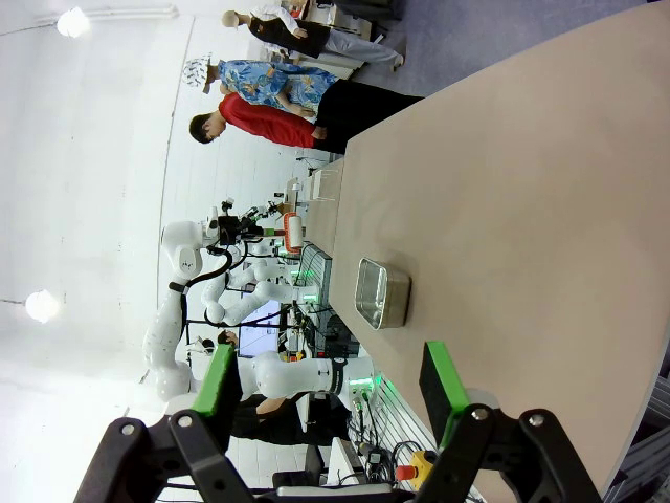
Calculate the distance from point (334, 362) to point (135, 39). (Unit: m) around 4.491 m
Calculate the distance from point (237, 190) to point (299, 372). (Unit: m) around 3.317 m
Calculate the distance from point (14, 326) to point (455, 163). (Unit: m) around 5.352 m
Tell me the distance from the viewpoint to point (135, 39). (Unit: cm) around 356.1 cm
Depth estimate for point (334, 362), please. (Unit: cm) around 122.9 cm
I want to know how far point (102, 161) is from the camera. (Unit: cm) around 365.9 cm
